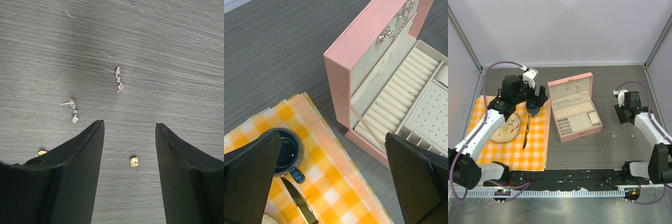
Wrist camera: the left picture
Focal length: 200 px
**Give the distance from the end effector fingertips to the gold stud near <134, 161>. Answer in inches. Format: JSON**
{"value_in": 4.3}

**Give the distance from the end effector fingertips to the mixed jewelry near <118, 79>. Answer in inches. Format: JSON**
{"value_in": 2.8}

